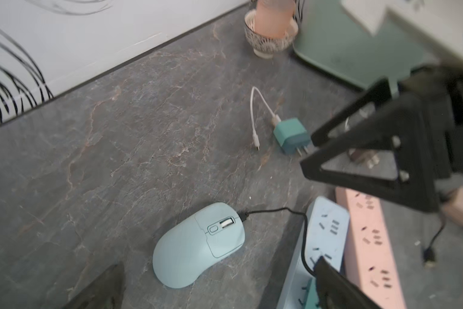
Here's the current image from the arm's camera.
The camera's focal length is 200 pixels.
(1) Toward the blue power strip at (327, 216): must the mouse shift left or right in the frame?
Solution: right
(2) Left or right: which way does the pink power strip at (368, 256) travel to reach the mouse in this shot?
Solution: left
